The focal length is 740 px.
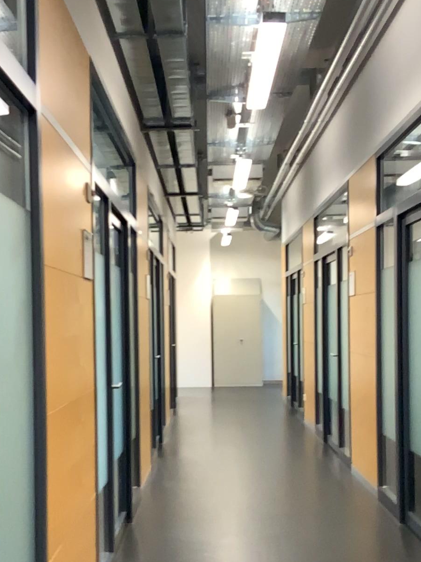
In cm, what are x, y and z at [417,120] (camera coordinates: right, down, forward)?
(119, -92, 441)

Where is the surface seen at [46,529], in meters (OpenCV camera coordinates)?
(-0.56, 0.85, 2.48)

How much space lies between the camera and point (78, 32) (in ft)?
11.3

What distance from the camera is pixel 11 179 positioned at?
234 centimetres

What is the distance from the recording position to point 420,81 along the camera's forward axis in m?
4.37

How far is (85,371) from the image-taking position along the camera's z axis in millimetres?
3259

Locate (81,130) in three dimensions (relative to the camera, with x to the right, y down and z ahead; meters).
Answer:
(-0.58, -0.67, 3.38)

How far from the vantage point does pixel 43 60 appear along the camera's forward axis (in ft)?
9.00

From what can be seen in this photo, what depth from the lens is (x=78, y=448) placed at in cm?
306

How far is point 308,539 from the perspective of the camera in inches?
174

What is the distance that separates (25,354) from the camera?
7.72 feet

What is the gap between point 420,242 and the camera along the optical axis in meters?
4.39

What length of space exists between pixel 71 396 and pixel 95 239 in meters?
0.85
